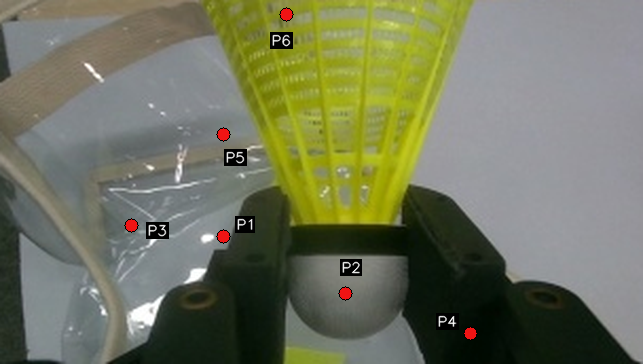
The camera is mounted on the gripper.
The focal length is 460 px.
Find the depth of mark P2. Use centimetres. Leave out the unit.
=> 9.2
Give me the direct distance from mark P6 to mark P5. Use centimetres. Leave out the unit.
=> 26.9
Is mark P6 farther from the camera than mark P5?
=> No
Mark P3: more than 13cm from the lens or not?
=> Yes
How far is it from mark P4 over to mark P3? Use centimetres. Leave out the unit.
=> 28.1
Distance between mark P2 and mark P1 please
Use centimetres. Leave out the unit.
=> 24.6
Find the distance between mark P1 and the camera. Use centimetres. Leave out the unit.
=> 32.5
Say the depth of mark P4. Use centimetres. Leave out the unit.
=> 7.8
